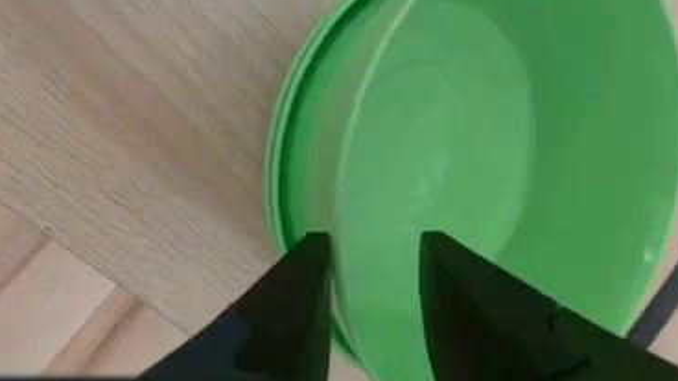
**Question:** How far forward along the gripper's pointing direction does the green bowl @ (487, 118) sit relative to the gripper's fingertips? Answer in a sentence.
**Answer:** Projected onto the approach axis, the distance from the fingertips to the green bowl @ (487, 118) comes to 3.5 inches.

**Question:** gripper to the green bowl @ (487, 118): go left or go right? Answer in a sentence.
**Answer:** Relative to the gripper, the green bowl @ (487, 118) is on the right.

